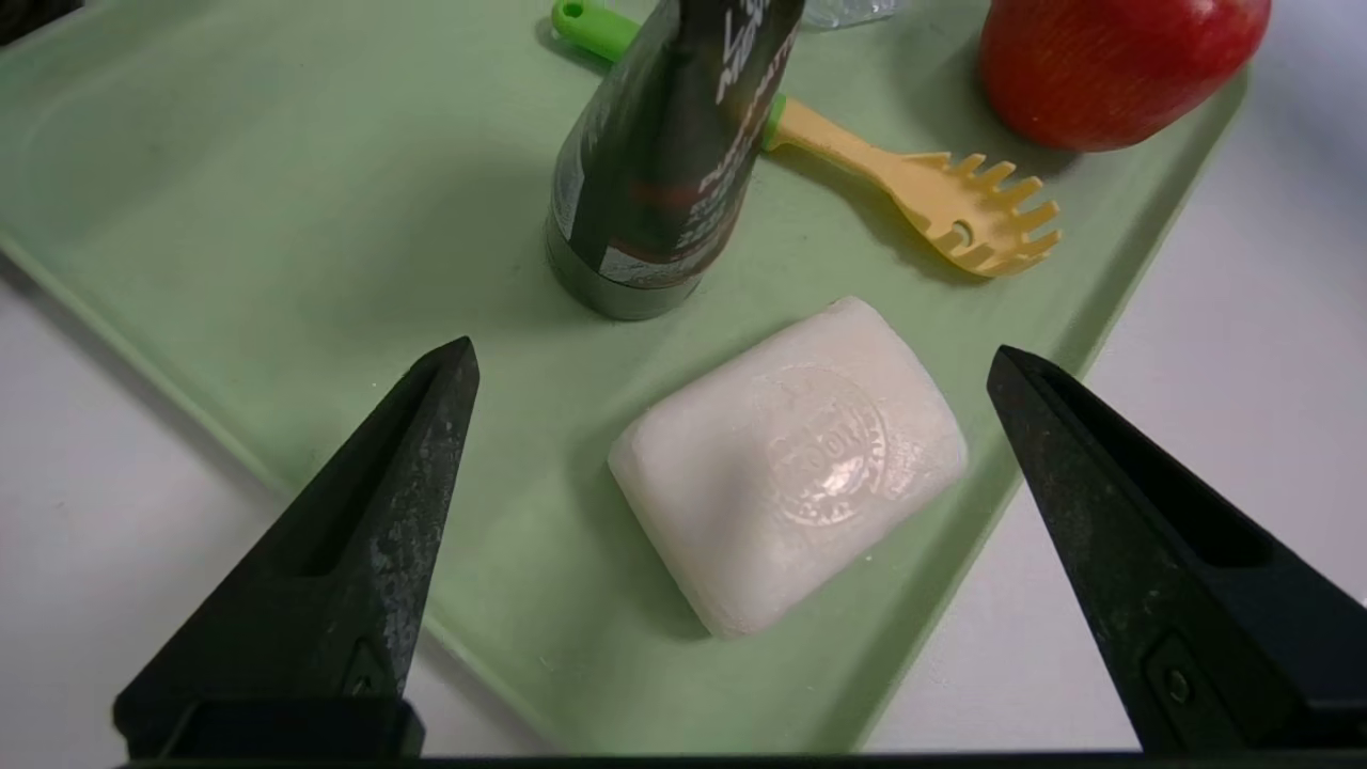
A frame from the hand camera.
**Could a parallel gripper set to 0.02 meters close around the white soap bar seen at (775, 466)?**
no

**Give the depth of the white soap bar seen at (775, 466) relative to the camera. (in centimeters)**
I'd estimate 16.8 centimeters.

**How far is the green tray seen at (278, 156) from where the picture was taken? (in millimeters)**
Looks like 185 millimeters.

